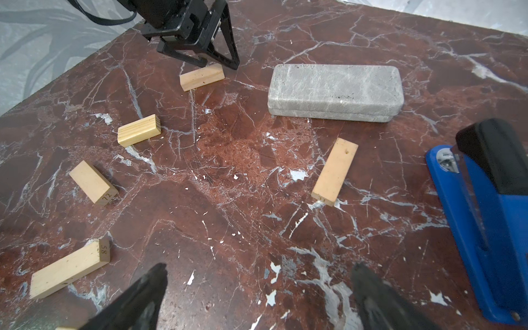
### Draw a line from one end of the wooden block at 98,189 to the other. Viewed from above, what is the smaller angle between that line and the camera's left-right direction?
approximately 34 deg

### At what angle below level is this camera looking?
approximately 61 deg

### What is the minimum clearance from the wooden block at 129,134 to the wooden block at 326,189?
approximately 0.235m

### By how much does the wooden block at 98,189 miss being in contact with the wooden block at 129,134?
approximately 0.044m

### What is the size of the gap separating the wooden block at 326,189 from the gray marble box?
approximately 0.036m

